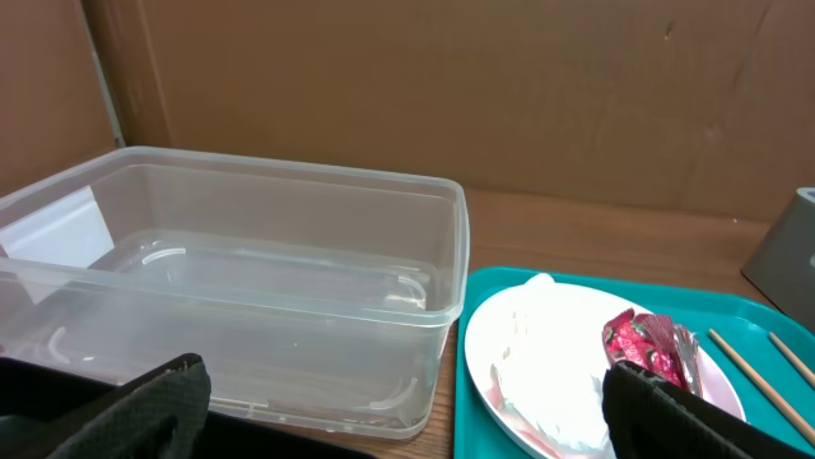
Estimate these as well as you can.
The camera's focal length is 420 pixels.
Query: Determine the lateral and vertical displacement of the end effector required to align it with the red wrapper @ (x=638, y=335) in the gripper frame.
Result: Right: 17.3cm, down: 13.4cm.
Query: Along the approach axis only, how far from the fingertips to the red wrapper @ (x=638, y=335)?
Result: 17.2cm.
